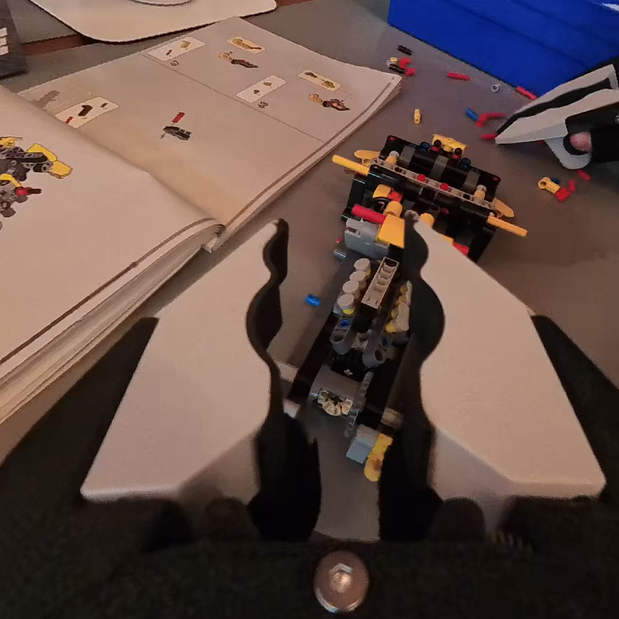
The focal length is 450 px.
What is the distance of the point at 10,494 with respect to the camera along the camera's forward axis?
6.9 centimetres

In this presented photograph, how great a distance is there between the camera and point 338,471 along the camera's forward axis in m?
0.199

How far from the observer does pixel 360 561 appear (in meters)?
0.055

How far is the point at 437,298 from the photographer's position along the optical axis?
97mm

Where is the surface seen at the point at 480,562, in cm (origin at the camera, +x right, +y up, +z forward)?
(2.0, -2.8, 5.3)

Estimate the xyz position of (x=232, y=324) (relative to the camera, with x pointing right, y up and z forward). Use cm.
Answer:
(-1.5, -0.2, 9.3)

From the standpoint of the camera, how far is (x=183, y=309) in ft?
0.322

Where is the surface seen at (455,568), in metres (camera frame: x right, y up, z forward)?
(0.017, -0.028, 0.052)

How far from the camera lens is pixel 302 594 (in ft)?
0.171

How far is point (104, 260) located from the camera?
229 mm

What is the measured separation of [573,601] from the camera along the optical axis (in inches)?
1.93

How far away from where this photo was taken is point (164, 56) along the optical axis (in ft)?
1.247
